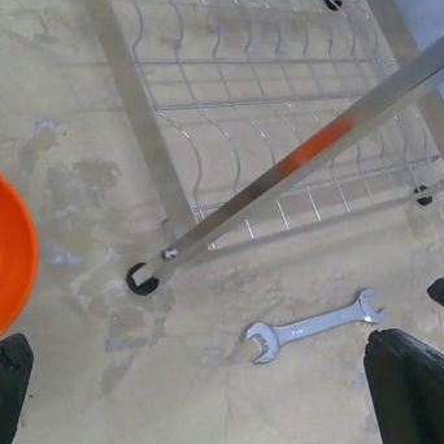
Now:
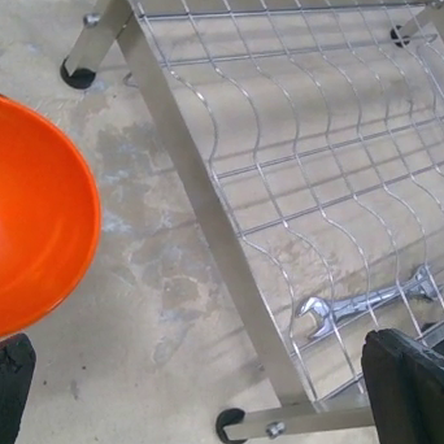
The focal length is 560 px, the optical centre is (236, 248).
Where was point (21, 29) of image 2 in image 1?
out of view
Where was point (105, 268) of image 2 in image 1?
[53, 299]
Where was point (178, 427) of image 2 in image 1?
out of view
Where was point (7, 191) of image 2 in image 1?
out of view
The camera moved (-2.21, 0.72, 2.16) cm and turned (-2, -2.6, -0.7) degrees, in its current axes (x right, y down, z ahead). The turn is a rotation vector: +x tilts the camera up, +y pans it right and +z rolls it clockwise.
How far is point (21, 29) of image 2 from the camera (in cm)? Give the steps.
Match in image 1: out of view, so can't triangulate
Depth by eye ≈ 37.3 cm
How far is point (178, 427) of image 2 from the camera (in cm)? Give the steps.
Match in image 1: out of view, so can't triangulate
Depth by eye ≈ 34.8 cm
